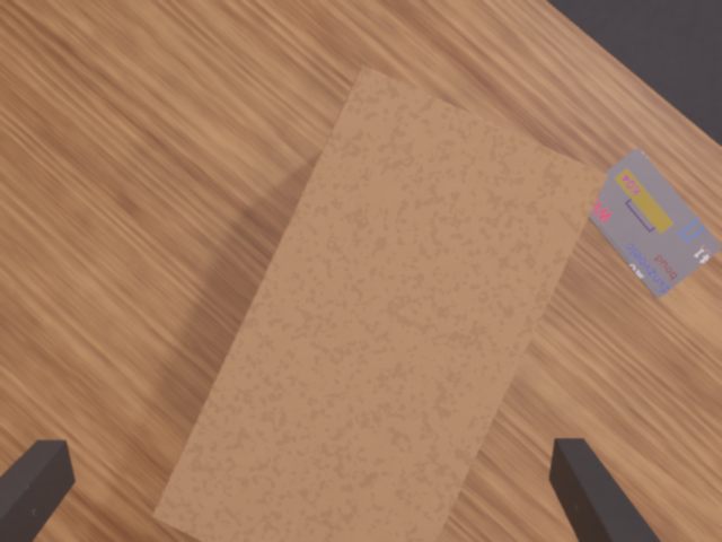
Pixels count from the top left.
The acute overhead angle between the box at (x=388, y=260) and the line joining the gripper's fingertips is 65 deg.
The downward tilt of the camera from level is 87 deg.
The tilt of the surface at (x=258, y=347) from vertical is 90 deg.
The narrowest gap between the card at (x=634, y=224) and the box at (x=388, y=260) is 1.5 cm.
